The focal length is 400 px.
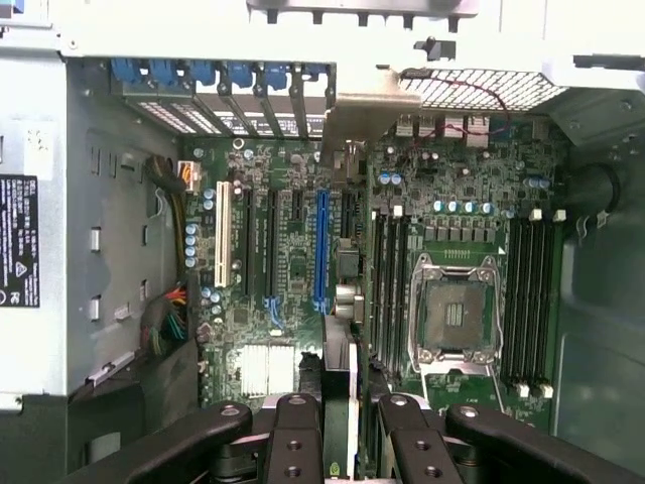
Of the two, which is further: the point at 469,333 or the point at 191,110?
the point at 469,333

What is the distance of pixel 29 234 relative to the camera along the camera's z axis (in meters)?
0.190

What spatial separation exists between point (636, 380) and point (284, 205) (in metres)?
0.277

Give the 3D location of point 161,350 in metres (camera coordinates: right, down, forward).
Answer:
(-0.110, 0.072, 0.273)

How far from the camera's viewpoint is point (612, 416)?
0.906 feet

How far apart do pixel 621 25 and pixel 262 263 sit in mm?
378

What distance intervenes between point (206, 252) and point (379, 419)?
26.1cm

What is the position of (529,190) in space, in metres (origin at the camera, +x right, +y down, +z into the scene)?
(0.176, -0.048, 0.334)

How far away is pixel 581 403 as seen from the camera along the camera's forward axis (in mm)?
309

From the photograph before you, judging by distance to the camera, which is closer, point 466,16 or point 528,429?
point 528,429

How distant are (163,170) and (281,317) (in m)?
0.150

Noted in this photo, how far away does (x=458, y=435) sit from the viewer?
97 mm

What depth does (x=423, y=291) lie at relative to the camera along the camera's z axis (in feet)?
1.105

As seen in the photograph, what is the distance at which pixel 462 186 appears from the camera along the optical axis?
0.334 metres

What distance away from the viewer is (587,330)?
306 millimetres

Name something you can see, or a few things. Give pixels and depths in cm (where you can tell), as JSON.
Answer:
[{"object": "green motherboard", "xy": [293, 253], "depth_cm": 33.6}, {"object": "thin black rectangular gpu card", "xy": [342, 348]}]

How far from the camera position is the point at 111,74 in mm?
221

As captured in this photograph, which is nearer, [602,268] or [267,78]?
[267,78]
